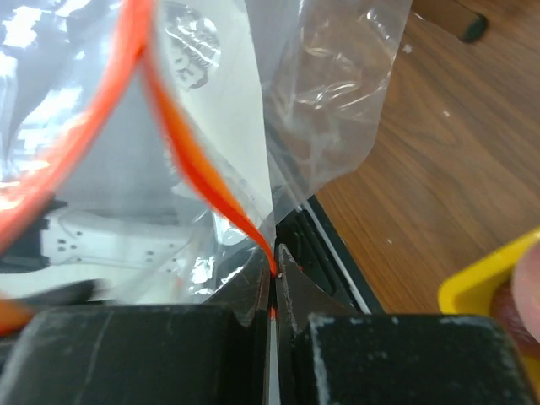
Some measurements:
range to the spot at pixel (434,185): 322 mm
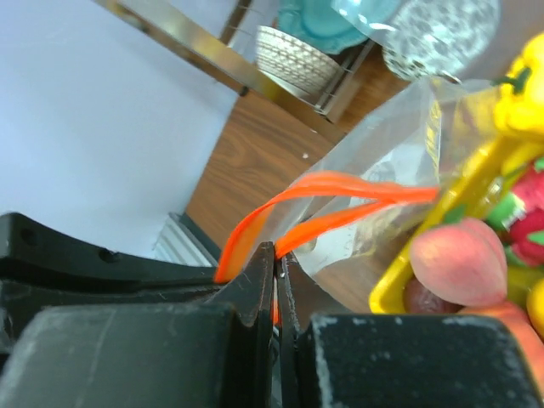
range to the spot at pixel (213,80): 620 mm
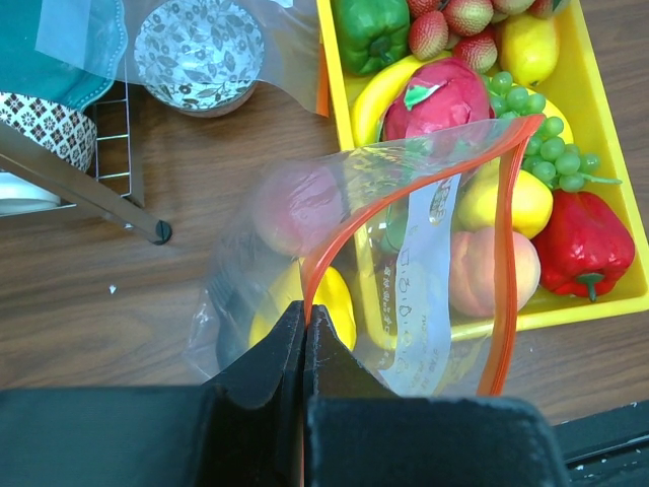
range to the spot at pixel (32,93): 331 mm
